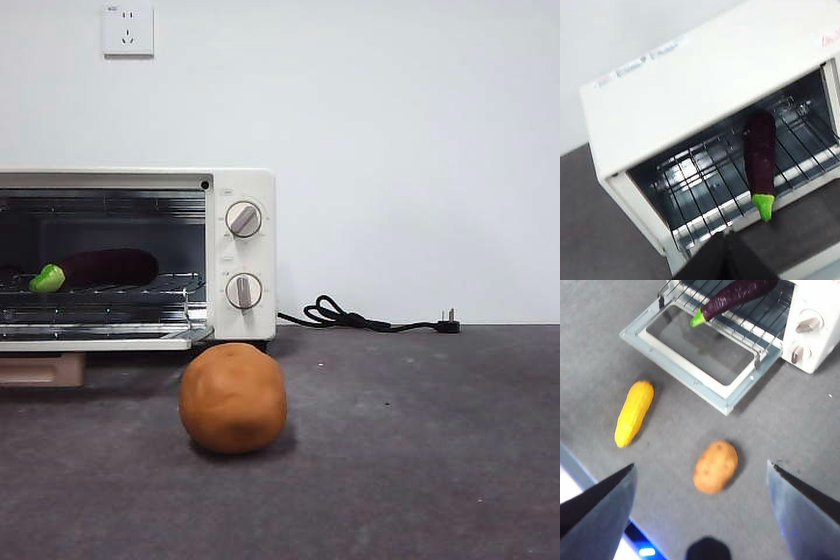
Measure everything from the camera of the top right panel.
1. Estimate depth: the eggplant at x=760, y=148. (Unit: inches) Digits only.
21.7
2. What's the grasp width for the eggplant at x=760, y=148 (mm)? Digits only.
37
